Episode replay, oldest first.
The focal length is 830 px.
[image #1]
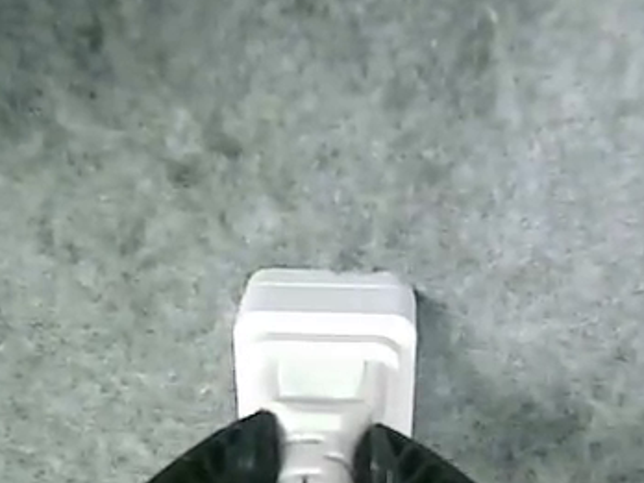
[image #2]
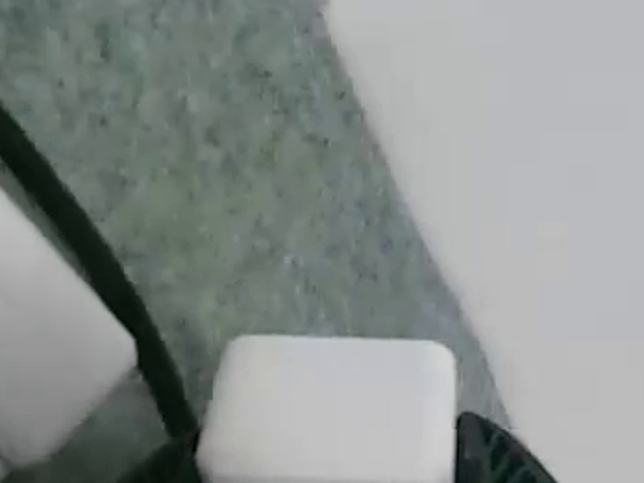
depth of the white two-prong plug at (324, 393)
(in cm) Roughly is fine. 12
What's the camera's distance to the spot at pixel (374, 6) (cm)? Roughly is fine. 23
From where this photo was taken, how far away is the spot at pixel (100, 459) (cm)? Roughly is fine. 14
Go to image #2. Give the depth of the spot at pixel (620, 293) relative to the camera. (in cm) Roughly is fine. 25
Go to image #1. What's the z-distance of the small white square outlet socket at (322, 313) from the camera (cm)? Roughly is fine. 12
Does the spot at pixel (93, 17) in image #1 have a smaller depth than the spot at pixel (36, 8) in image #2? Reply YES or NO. YES.
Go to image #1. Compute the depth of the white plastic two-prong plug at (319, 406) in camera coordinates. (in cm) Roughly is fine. 12
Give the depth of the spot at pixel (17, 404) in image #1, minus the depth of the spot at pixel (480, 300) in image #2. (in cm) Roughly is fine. -10
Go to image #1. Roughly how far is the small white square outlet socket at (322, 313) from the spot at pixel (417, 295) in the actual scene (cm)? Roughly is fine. 2
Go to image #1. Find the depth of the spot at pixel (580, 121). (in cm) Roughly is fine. 12
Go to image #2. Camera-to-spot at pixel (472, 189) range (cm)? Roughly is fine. 26
